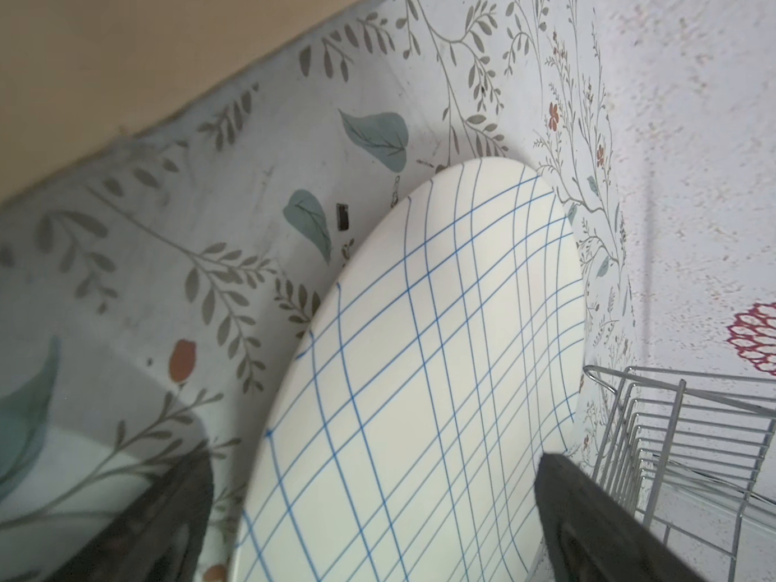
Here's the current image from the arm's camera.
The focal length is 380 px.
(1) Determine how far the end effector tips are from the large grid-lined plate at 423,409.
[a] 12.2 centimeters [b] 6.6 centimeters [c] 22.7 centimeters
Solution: b
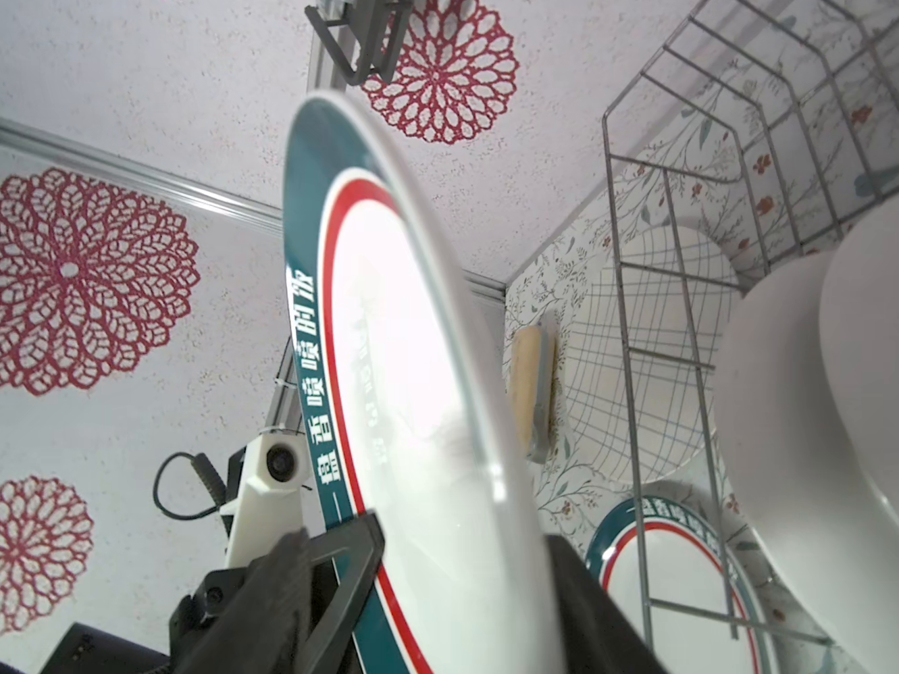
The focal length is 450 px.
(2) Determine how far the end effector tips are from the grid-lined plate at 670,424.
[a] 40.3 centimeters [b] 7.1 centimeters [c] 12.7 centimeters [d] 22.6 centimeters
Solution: a
